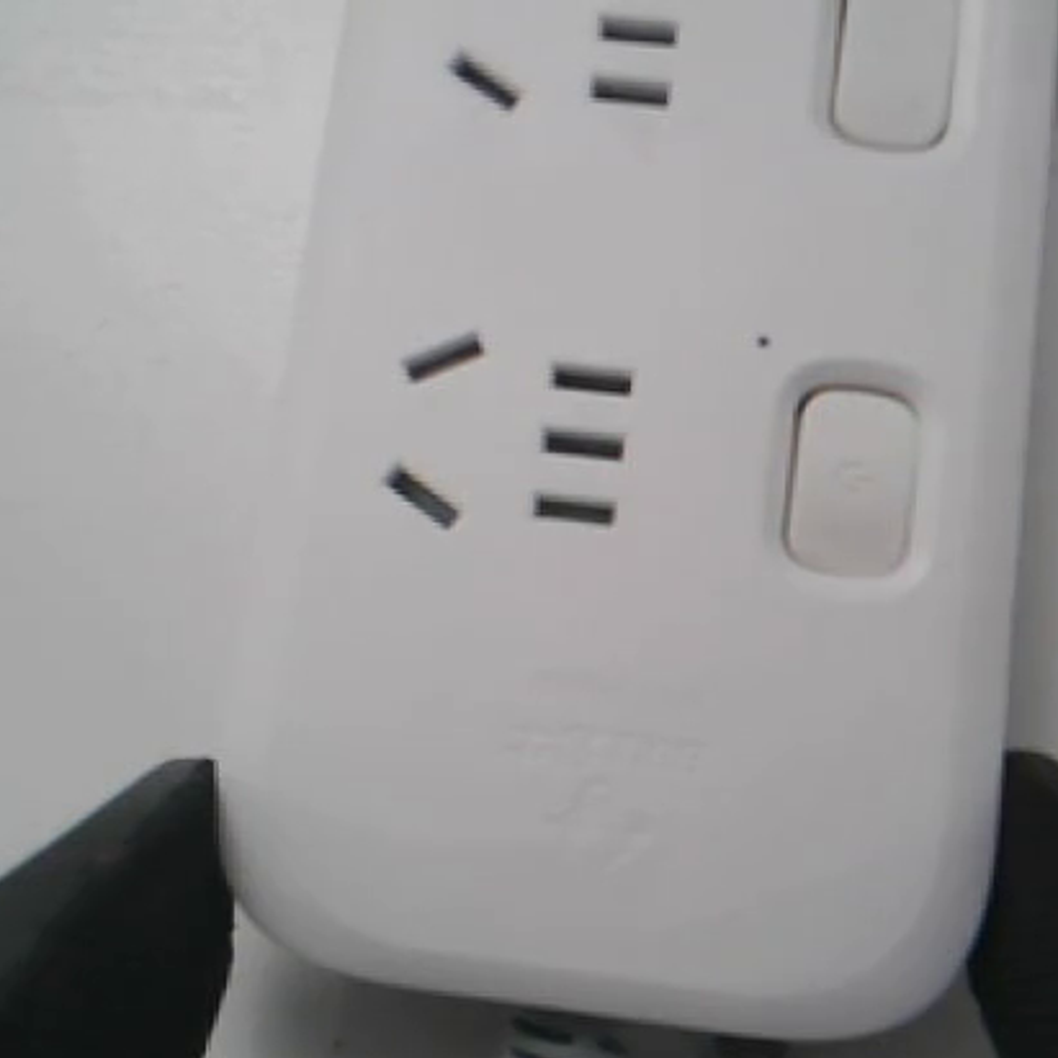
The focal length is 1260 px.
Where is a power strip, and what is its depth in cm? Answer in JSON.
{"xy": [626, 670], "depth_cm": 10.5}
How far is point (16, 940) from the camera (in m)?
0.083
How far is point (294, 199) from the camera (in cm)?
15.3
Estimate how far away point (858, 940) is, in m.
0.102
